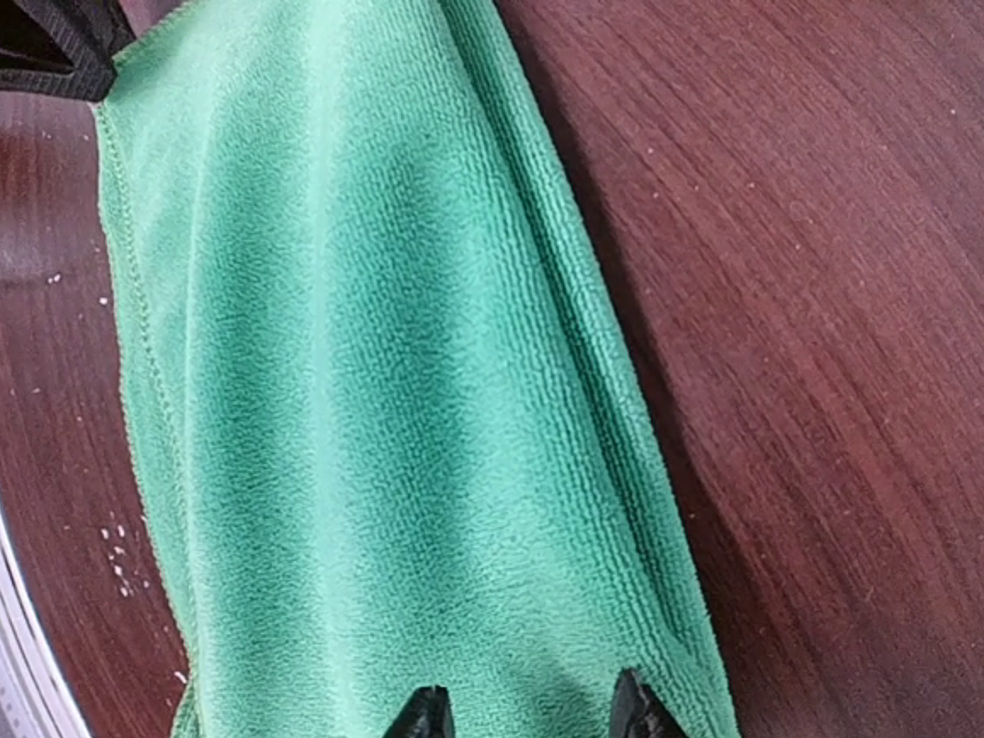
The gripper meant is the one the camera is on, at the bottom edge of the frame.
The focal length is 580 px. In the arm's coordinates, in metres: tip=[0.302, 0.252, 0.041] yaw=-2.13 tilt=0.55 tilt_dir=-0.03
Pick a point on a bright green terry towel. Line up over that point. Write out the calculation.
Bright green terry towel: at (400, 463)
Going straight down, the gripper lands at: (553, 684)
Gap right in the picture: about -0.030 m
Gap up in the picture: about 0.045 m
Picture right, in the arm's axes = (cos(yaw), sin(yaw)) = (cos(-2.13), sin(-2.13)) = (-0.531, -0.848)
Picture up, in the arm's axes = (-sin(yaw), cos(yaw)) = (0.848, -0.531)
Move = gap right * picture right + gap up * picture up = -0.030 * (-0.531, -0.848) + 0.045 * (0.848, -0.531) = (0.054, 0.002) m
Target = tip + move = (0.302, 0.252) + (0.054, 0.002) = (0.356, 0.254) m
Length of the move = sqrt(0.054^2 + 0.002^2) = 0.054 m
Already lined up (within 0.02 m)? 0.054 >= 0.02, so no
